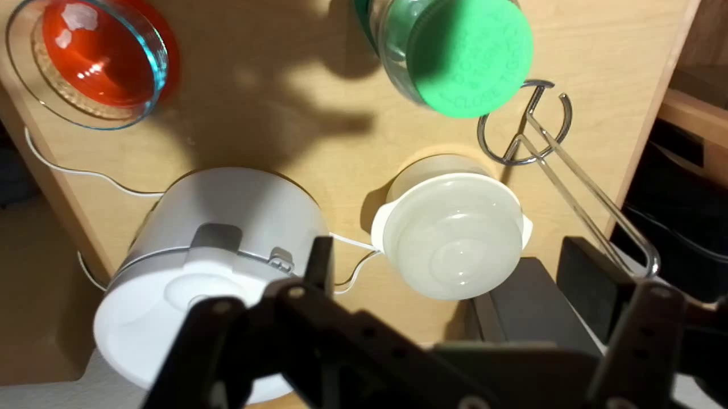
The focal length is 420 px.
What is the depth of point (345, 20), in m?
0.517
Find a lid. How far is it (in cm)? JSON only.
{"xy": [453, 245], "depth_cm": 55.5}
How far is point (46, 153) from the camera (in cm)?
59.0
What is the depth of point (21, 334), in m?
0.717
